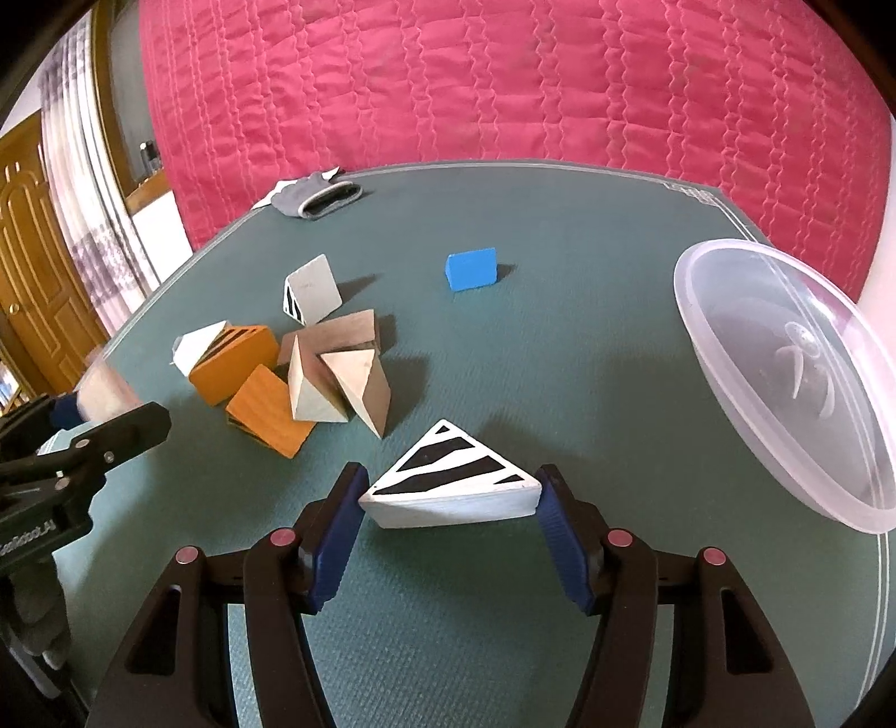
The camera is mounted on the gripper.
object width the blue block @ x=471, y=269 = 3.2 centimetres
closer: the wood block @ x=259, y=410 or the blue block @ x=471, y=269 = The wood block
